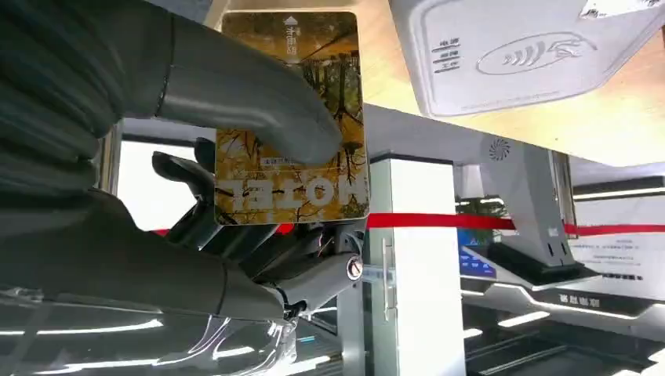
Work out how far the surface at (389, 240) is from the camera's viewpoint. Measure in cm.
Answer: 349.7
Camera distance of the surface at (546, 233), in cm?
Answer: 129.3
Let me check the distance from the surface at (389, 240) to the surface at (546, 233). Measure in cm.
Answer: 224.3
